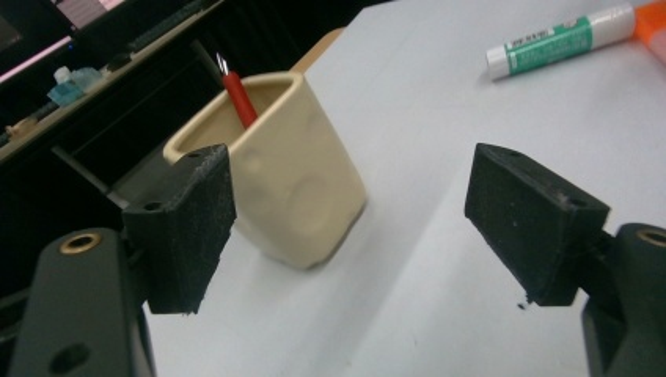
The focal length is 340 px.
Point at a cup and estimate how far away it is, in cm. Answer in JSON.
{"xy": [299, 190], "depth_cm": 19.9}
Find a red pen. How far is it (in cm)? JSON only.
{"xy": [231, 84], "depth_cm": 22.7}
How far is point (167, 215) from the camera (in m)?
0.071
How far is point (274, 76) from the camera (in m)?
0.217
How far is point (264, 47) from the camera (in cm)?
219.3
